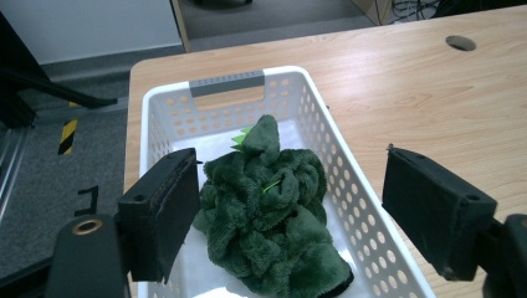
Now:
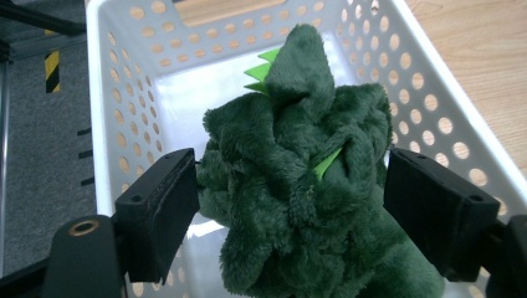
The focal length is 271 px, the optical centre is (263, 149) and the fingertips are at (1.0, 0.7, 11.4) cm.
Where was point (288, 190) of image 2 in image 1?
[247, 197]
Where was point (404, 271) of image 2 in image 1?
[319, 260]
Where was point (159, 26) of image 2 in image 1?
[181, 109]
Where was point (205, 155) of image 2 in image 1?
[203, 188]
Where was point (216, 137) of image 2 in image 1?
[210, 176]
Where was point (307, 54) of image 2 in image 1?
[267, 130]
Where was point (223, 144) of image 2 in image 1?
[214, 176]
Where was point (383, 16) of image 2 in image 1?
[316, 112]
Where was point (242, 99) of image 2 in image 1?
[229, 155]
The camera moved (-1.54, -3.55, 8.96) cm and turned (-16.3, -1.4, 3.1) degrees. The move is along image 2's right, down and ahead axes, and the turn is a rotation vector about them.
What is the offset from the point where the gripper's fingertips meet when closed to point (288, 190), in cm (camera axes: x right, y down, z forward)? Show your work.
Match in image 1: (247, 197)
Lens distortion: small
Without the rotation = (247, 197) rotated by (16.3, 1.4, -3.1) degrees = (254, 120)
Parallax in y = 120 - 190 = -70 px
Pixels from centre = 120 - 149 = -29 px
Depth = (focal length * move down - pixels from centre * move ahead) / parallax = (271 * (-3.55) - (-29) * 8.96) / (-70) = (-962.05 - (-259.84)) / (-70) = -702.21 / (-70) = 10.0 cm
Right of the camera = (x - centre x) * depth / focal length = (288 - 263) * 10.0 / 271 = 0.9 cm
Down from the camera = (y - centre y) * depth / focal length = (190 - 149) * 10.0 / 271 = 1.5 cm
Offset = (right, down, depth) - fingertips = (0.9, 1.5, 10.0) - (1.0, 0.7, 11.4) = (-0.1, 0.8, -1.4) cm
Between the fingers? yes
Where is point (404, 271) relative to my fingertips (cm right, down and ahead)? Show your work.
Match in image 1: (319, 260)
Lens distortion: small
Without the rotation = (319, 260) rotated by (16.3, 1.4, -3.1) degrees = (325, 175)
Parallax in y = 175 - 271 = -96 px
Pixels from centre = 175 - 149 = 26 px
Depth = (focal length * move down - pixels from centre * move ahead) / parallax = (271 * (-3.55) - 26 * 8.96) / (-96) = (-962.05 - 232.96) / (-96) = -1195.01 / (-96) = 12.4 cm
Right of the camera = (x - centre x) * depth / focal length = (404 - 263) * 12.4 / 271 = 6.5 cm
Down from the camera = (y - centre y) * depth / focal length = (271 - 149) * 12.4 / 271 = 5.6 cm
Offset = (right, down, depth) - fingertips = (6.5, 5.6, 12.4) - (1.0, 0.7, 11.4) = (5.5, 4.9, 1.0) cm
Between the fingers? no
